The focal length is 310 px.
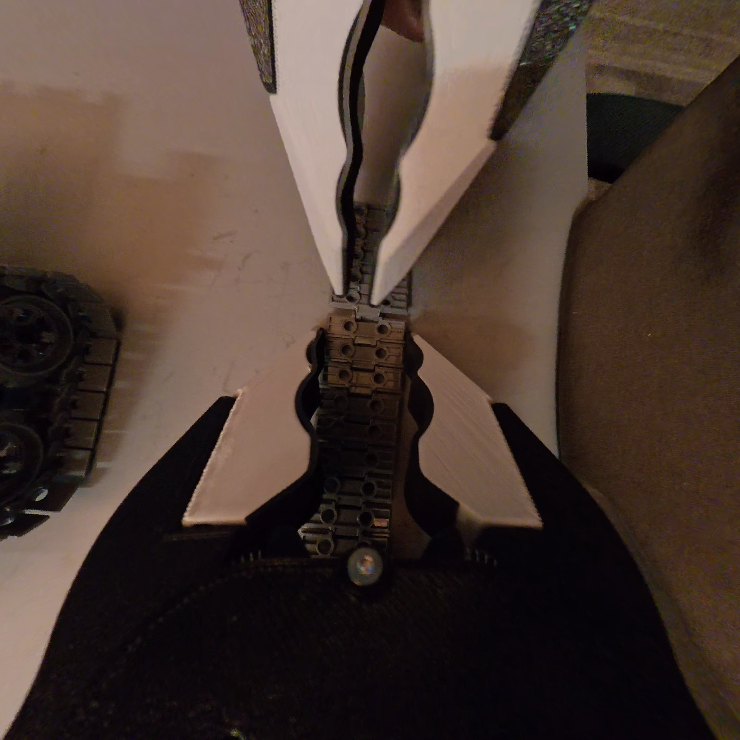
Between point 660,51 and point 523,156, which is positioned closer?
point 523,156

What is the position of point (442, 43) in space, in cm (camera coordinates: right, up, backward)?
(1.8, 8.0, -7.6)

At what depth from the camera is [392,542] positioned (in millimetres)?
140

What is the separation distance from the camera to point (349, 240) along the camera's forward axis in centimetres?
11.2

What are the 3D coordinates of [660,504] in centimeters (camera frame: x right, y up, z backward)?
(11.1, -5.1, -11.9)

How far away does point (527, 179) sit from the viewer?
7.05 inches

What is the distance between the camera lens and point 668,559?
0.116 m

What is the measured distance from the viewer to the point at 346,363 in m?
0.145

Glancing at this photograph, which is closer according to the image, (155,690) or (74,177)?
(155,690)

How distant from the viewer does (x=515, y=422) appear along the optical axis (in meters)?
0.087

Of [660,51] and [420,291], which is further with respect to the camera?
[660,51]

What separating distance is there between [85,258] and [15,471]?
0.098 meters

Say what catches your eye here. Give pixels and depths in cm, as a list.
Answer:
- grey track strip [360, 404]: 14.3 cm
- silver screw [364, 567]: 5.4 cm
- tabletop [168, 224]: 15.7 cm

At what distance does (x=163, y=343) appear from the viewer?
147 mm

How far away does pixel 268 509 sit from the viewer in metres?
0.064

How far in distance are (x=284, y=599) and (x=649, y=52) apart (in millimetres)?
2002

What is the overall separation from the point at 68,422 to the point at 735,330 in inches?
10.50

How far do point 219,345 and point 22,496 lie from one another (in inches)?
3.56
